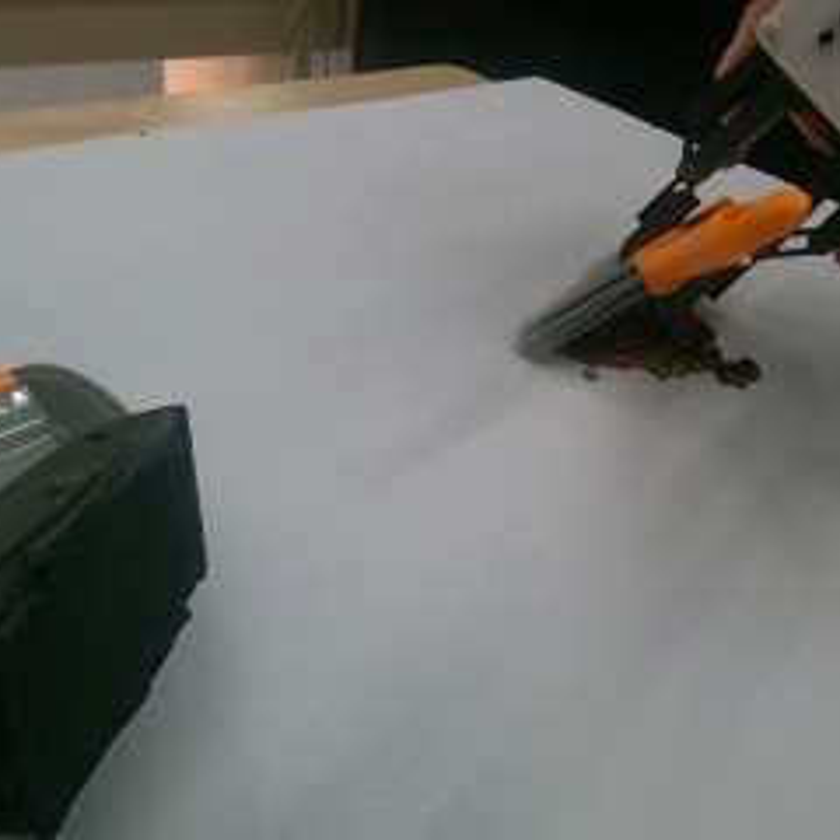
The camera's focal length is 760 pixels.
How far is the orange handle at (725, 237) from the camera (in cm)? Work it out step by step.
Physical size ≈ 2.3 cm
Opposite edges: (711, 208), (738, 262)
Size in pixels = sqrt((738 - 711)^2 + (262 - 208)^2) = 60 px
Distance = focal length * physical size / size in pixels = 760 * 2.3 / 60 = 29.1 cm
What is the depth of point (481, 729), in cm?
18.7
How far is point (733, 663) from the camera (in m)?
0.219
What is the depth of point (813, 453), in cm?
31.1
